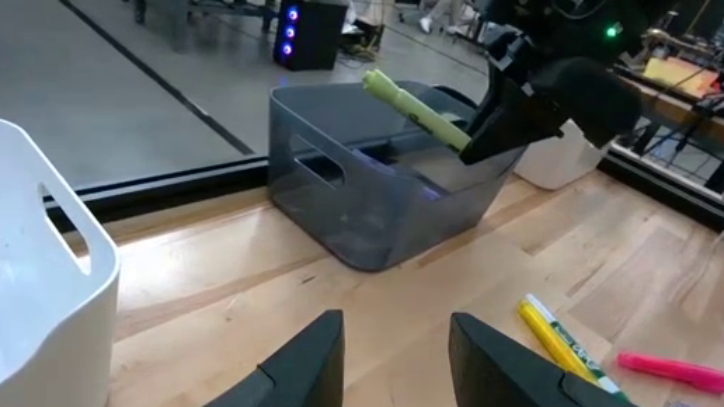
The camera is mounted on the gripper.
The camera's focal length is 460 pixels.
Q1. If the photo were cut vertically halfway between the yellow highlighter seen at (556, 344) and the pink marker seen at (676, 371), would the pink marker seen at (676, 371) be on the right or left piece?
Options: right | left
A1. right

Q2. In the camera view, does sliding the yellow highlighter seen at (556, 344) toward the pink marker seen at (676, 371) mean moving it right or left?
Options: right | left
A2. right

